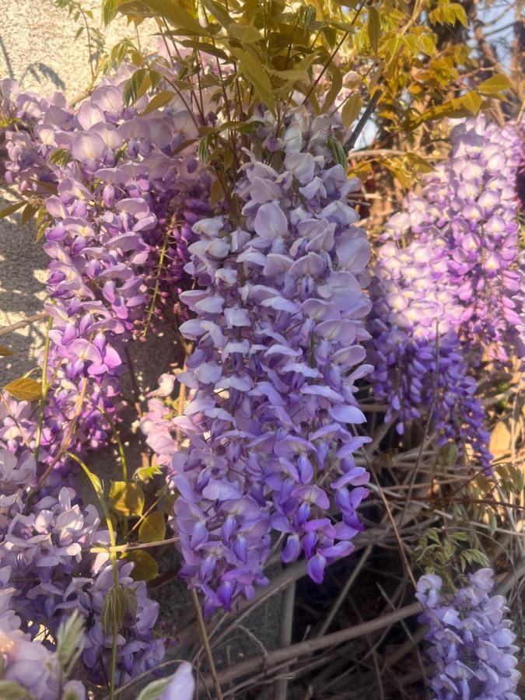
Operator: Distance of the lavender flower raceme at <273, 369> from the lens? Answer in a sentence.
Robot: The camera is separated from the lavender flower raceme at <273, 369> by 46.5 centimeters.
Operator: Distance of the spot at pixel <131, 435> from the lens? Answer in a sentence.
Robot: The camera is separated from the spot at pixel <131, 435> by 68.4 centimeters.
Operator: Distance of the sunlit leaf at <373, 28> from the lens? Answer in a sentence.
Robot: The camera is separated from the sunlit leaf at <373, 28> by 50.8 centimeters.
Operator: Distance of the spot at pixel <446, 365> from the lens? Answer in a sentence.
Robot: The camera is separated from the spot at pixel <446, 365> by 67.9 centimeters.
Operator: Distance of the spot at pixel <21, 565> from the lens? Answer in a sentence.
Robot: The camera is separated from the spot at pixel <21, 565> by 50.0 centimeters.
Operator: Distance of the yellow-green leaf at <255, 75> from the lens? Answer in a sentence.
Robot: The camera is separated from the yellow-green leaf at <255, 75> by 43.8 centimeters.
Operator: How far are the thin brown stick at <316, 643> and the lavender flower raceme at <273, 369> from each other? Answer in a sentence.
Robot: The vector from the thin brown stick at <316, 643> to the lavender flower raceme at <273, 369> has a length of 24.8 centimeters.
